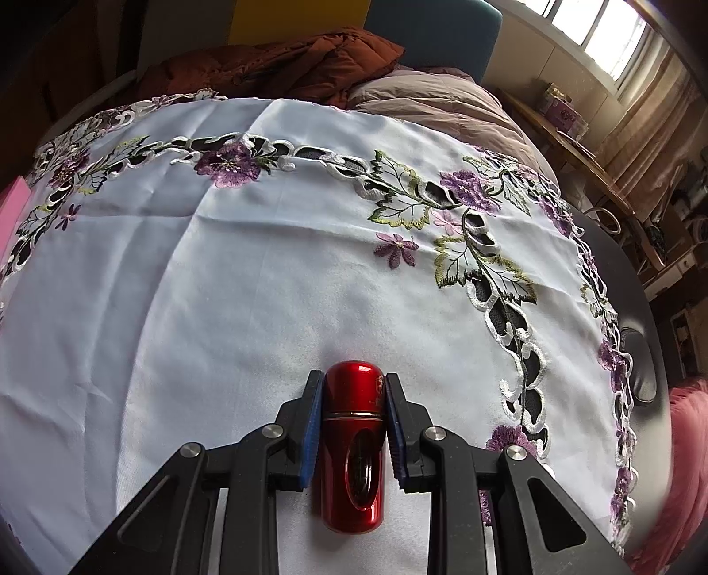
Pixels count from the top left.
Query: If I'm looking through this camera, how far away is point column 327, row 309? Use m. Answer in JSON.
Result: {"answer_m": 0.140}
Query: Range to point column 328, row 246? Use m. Answer in JSON.
Result: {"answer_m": 0.157}
Query: How far back from the lens is point column 506, row 190? Use m. Answer in JSON.
Result: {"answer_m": 0.244}
Query: the camera and point column 517, row 414 more than 0.3 metres apart? Answer in JSON.
Result: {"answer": false}
Query: From where this photo was taken, how far away is point column 454, row 327? Use m. Answer in JSON.
Result: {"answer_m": 0.152}
